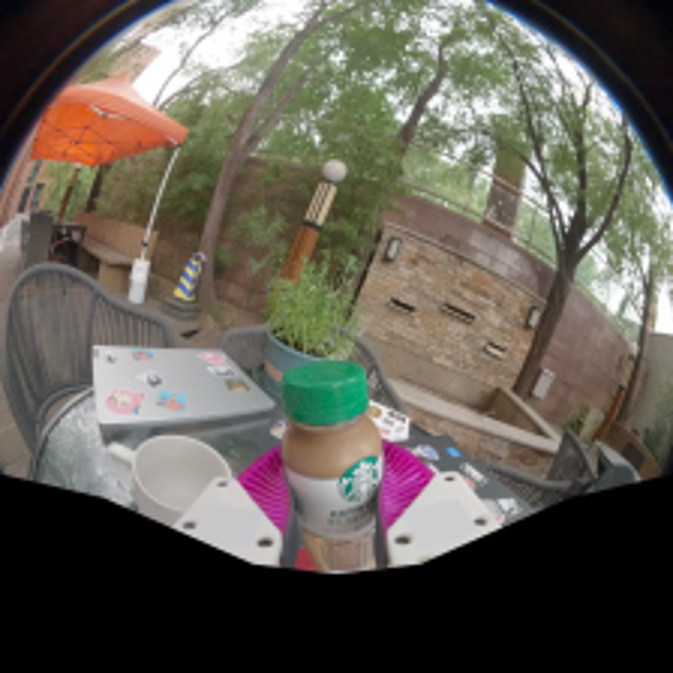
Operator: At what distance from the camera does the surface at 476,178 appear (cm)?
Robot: 275 centimetres
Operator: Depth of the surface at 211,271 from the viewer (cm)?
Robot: 296 centimetres
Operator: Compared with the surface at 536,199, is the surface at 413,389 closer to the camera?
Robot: yes
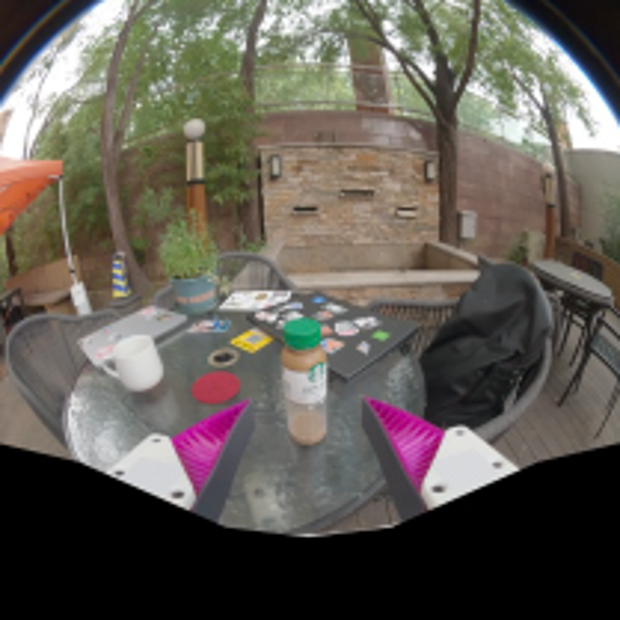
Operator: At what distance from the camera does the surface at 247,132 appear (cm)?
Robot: 231 centimetres
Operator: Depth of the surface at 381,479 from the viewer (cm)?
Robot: 25 centimetres
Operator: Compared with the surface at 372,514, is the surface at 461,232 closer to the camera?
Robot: no
